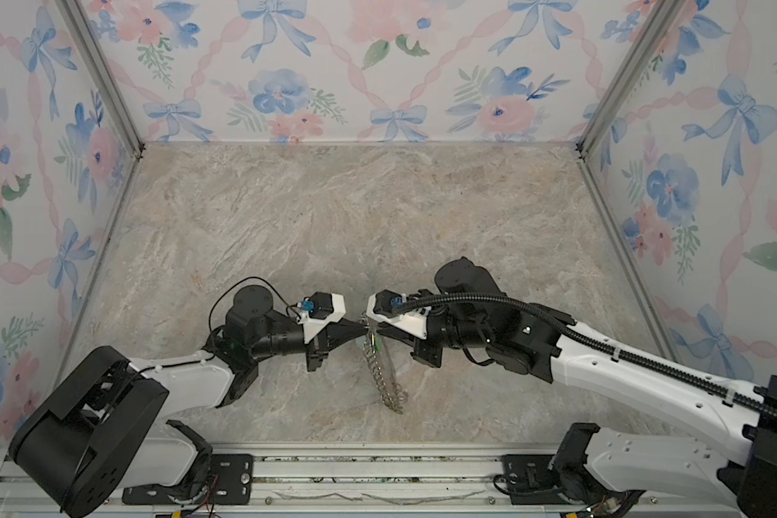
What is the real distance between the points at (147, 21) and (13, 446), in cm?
82.9
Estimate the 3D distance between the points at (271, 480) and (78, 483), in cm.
43.7
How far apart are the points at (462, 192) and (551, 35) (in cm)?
39.7
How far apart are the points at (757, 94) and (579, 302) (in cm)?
47.2
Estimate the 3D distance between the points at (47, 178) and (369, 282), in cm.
66.0
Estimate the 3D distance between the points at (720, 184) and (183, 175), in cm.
111.1
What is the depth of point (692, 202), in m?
0.908
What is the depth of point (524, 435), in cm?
80.6
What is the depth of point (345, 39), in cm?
103.7
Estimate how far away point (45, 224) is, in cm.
90.1
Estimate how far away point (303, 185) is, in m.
1.153
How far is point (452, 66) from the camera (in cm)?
109.1
